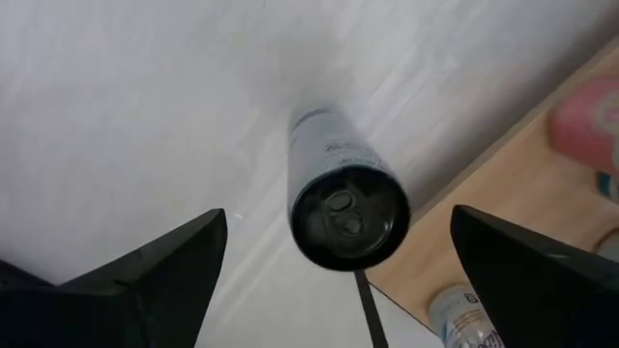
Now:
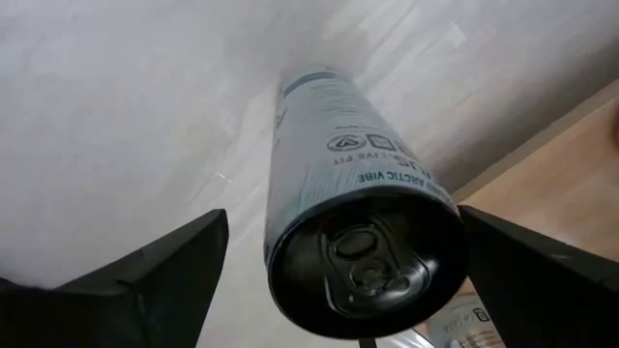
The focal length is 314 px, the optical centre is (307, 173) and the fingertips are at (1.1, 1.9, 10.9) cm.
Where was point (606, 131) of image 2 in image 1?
[545, 137]
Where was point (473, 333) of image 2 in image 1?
[464, 312]
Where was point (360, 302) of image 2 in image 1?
[348, 243]
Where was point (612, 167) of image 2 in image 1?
[556, 166]
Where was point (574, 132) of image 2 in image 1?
[520, 138]
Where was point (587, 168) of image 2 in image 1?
[537, 167]
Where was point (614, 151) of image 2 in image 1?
[553, 153]
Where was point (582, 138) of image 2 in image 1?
[526, 144]
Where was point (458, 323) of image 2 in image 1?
[452, 306]
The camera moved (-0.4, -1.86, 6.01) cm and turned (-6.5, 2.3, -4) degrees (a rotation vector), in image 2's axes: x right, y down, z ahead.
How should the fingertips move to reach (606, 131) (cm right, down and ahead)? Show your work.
Same point in image 1: (545, 137)
Lens distortion: small
With the camera's turn undone = (545, 137) rotated by (6.5, -2.3, 4) degrees = (532, 118)
Disparity in x = 532 - 606 = -74 px
Pixels from centre = 532 - 307 = 225 px
Depth = (focal length · move right - pixels from centre · move ahead) / disparity = (314 · (-0.4) - 225 · 6.01) / (-74) = (-125.6 - 1352.25) / (-74) = -1477.85 / (-74) = 20.0 cm
Right of the camera ≈ 19.4 cm
Down from the camera ≈ -2.7 cm
From the fingertips = (right, down, depth) - fingertips = (19.4, -2.7, 20.0) - (1.1, 1.9, 10.9) = (18.3, -4.6, 9.1) cm
If I closed now, would that point be between the fingertips? no
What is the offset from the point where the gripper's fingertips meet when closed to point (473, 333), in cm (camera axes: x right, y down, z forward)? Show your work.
Same point in image 1: (464, 312)
Lens distortion: small
With the camera's turn undone = (464, 312) rotated by (6.5, -2.3, 4) degrees = (434, 279)
Disparity in y = 279 - 333 = -54 px
Pixels from centre = 279 - 173 = 106 px
Depth = (focal length · move down - pixels from centre · move ahead) / disparity = (314 · (-1.86) - 106 · 6.01) / (-54) = (-584.04 - 637.06) / (-54) = -1221.1 / (-54) = 22.6 cm
Right of the camera ≈ 12.1 cm
Down from the camera ≈ 11.7 cm
From the fingertips = (right, down, depth) - fingertips = (12.1, 11.7, 22.6) - (1.1, 1.9, 10.9) = (11.0, 9.8, 11.7) cm
If I closed now, would that point be between the fingertips? no
